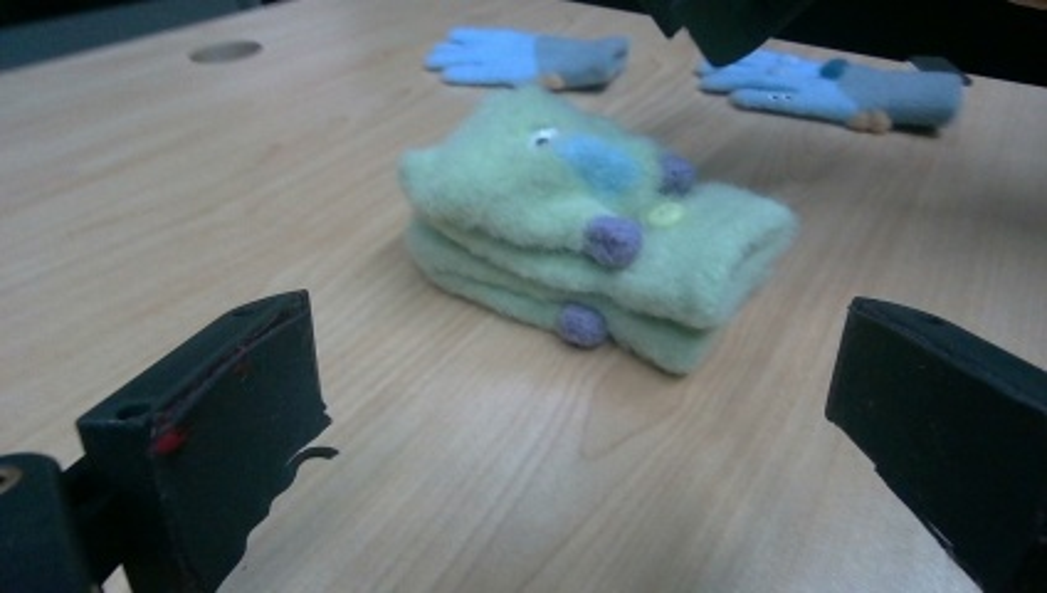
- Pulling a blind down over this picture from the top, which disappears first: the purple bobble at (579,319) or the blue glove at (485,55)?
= the blue glove
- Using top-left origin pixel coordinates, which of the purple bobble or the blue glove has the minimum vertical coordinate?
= the blue glove
